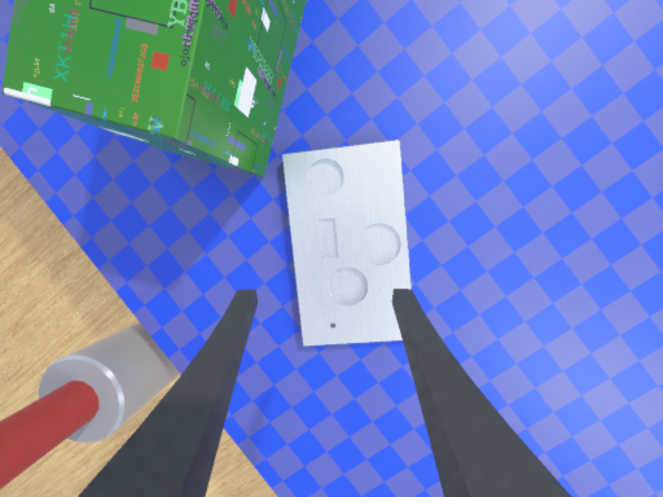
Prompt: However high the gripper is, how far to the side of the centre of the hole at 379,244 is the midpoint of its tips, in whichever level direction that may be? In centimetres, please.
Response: about 3 cm

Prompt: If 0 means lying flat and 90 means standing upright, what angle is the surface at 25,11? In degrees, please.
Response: about 0 degrees

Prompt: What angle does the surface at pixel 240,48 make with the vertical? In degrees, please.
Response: about 0 degrees

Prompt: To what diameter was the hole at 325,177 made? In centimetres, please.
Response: about 3 cm

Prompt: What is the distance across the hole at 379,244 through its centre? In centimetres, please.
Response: about 4 cm

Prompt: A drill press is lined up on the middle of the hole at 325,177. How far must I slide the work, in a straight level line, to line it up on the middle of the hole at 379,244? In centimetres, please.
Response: about 7 cm

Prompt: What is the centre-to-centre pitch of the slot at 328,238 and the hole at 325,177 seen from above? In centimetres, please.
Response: about 5 cm

